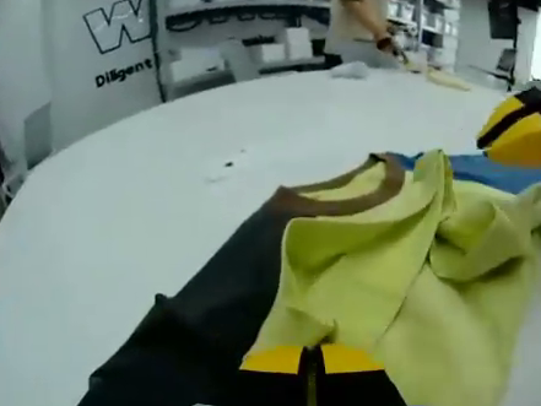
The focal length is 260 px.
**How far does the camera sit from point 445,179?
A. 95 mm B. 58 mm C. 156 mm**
C. 156 mm

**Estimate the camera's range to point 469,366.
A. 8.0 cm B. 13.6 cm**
A. 8.0 cm

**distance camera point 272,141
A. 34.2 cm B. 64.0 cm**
A. 34.2 cm

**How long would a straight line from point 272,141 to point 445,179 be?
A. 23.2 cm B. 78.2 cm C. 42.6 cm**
A. 23.2 cm

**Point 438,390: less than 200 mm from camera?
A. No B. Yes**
B. Yes

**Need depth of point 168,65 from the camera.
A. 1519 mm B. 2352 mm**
A. 1519 mm

